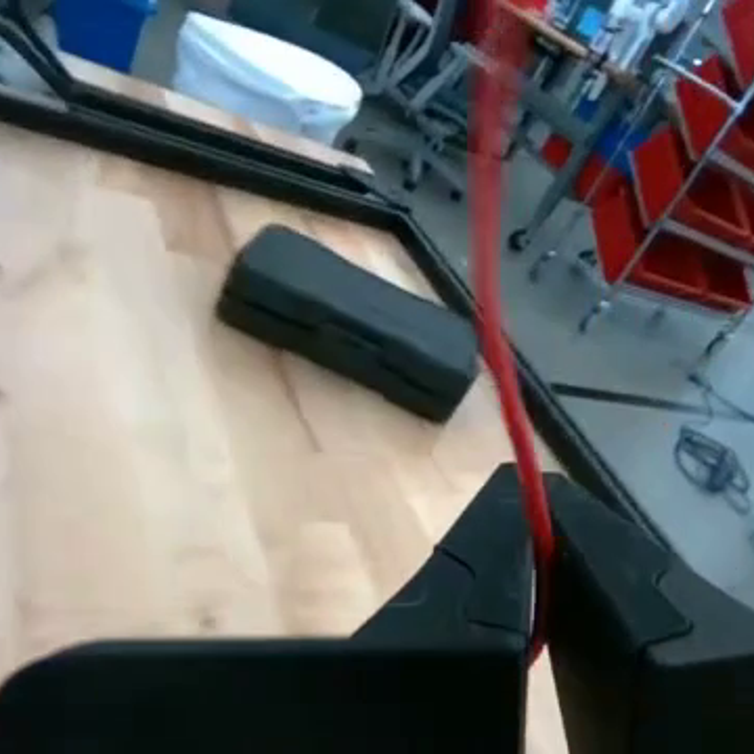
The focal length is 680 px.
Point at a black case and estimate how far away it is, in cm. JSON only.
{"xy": [306, 302], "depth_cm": 38.7}
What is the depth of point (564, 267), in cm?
347.2
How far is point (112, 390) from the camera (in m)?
0.31
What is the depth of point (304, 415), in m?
0.36
